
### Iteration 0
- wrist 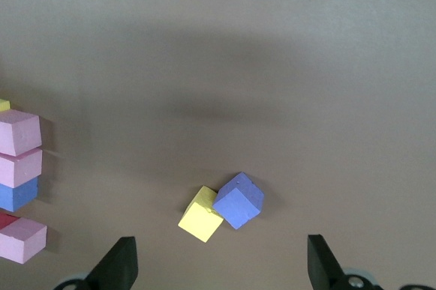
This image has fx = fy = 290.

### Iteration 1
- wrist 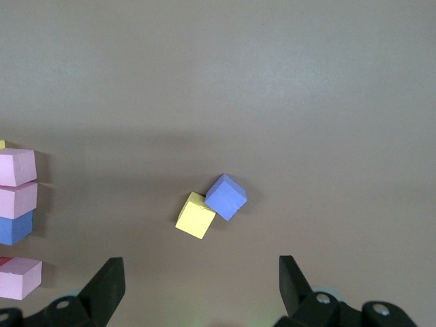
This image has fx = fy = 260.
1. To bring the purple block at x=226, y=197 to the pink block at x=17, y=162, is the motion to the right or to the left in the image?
left
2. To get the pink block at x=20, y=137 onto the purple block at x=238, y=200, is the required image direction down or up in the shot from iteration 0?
down
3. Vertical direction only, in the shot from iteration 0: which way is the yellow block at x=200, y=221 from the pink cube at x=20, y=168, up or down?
down
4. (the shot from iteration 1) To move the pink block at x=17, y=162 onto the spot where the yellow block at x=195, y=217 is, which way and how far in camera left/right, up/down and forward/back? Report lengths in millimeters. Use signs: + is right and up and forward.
[346, -106, 9]
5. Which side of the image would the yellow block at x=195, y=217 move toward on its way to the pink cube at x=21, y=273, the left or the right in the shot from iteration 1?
left
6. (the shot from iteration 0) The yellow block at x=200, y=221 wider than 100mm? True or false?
False.
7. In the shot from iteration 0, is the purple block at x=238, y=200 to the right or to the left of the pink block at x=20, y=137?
right
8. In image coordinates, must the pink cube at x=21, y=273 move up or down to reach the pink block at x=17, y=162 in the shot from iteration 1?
up
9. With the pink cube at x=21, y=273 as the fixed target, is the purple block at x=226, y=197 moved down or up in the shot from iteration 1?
down
